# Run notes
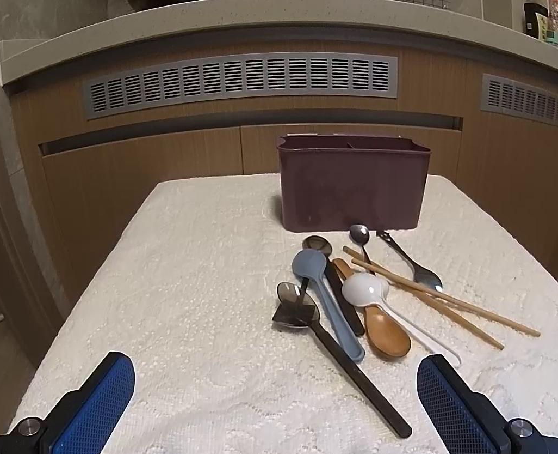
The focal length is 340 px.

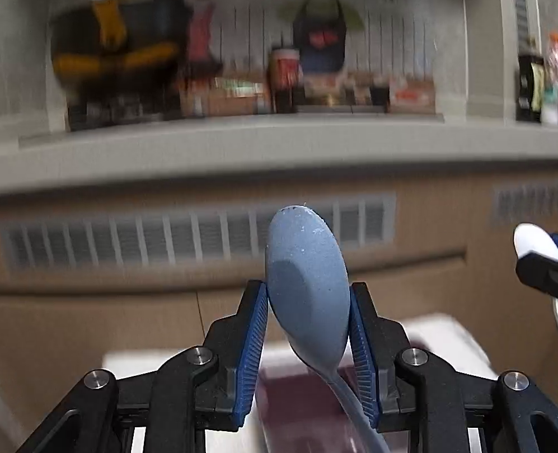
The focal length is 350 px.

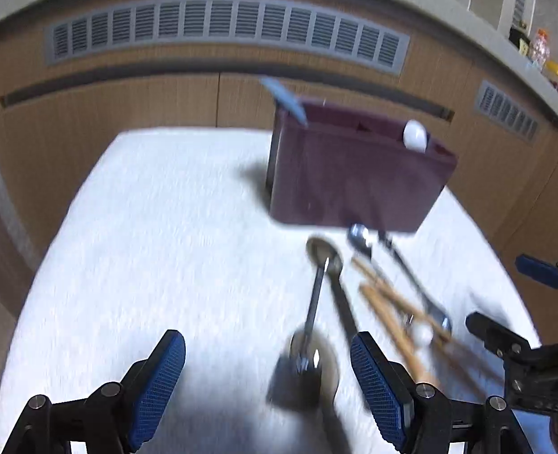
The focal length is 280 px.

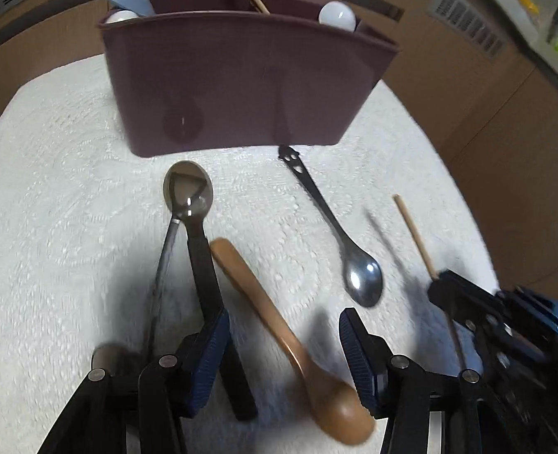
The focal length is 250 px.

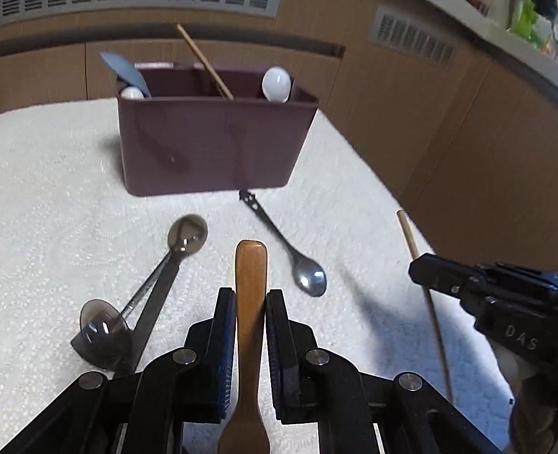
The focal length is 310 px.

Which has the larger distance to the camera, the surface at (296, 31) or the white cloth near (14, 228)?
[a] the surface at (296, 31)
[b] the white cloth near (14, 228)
a
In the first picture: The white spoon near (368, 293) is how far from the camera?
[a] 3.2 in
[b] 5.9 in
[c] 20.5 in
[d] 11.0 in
d
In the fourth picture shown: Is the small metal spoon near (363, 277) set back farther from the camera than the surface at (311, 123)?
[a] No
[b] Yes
a
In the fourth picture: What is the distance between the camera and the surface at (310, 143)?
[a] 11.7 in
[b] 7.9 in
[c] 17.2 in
b
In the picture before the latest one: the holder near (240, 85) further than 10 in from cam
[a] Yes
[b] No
b
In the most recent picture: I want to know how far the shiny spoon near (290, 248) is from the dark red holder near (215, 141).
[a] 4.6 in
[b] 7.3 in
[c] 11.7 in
a
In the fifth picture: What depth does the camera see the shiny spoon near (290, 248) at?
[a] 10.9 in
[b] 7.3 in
a
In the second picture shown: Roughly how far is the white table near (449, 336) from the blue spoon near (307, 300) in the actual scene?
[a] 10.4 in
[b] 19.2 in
b
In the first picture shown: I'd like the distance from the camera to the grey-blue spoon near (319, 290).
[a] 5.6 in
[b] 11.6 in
b
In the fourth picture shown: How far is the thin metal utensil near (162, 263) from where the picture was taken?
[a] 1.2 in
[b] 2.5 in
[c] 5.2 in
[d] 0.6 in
c
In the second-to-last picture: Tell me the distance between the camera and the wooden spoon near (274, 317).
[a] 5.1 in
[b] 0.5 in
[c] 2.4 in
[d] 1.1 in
a
